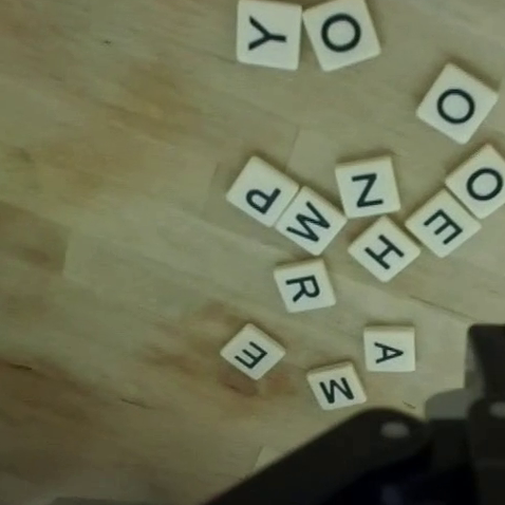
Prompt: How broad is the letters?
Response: Approx. 1.9cm.

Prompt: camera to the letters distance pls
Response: Approx. 26.4cm.

